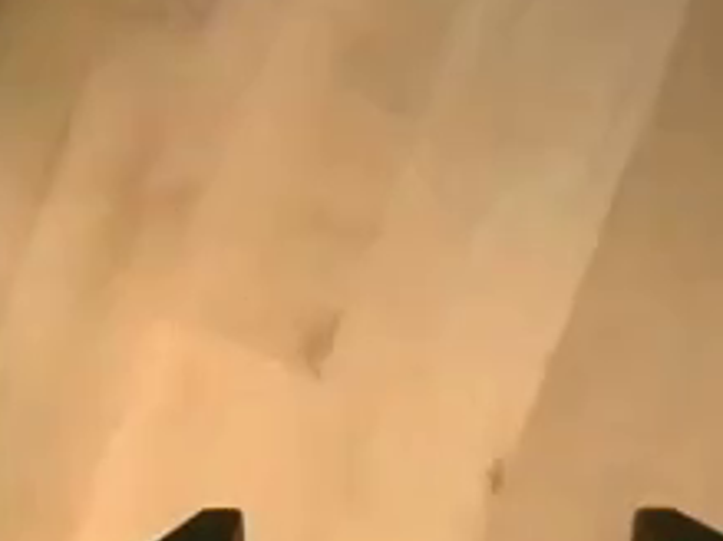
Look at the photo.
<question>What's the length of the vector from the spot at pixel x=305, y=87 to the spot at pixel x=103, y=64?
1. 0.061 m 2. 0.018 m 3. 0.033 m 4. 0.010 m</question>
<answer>1</answer>
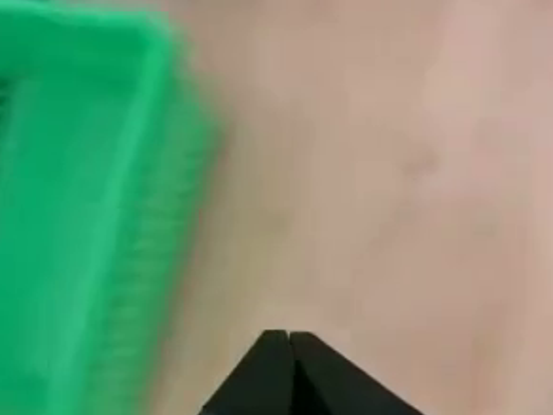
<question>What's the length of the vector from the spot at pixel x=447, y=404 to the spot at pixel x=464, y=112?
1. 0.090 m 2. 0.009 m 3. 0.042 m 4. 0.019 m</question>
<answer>1</answer>
